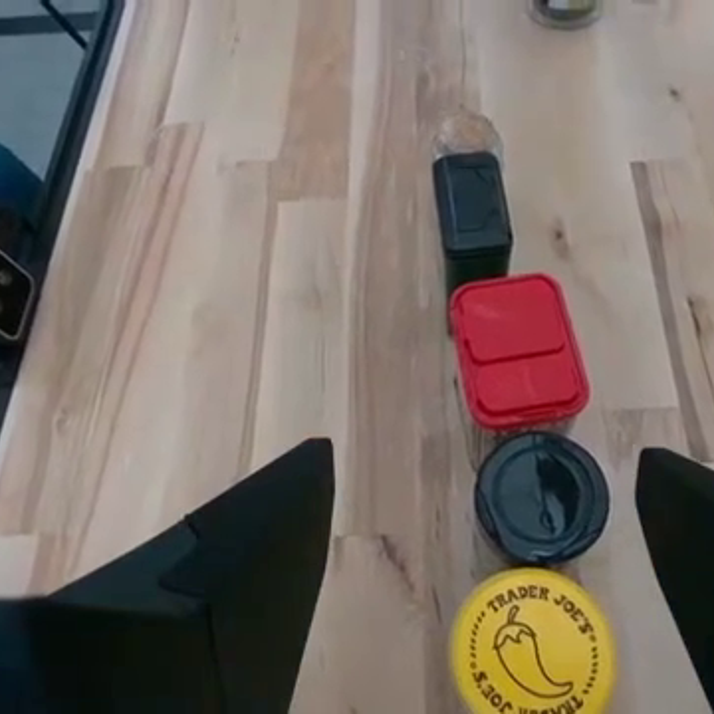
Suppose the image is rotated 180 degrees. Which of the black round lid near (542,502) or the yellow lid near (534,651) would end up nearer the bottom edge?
The black round lid
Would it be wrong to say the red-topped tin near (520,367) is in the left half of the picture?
Yes
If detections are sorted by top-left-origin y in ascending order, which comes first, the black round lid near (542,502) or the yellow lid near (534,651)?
The black round lid
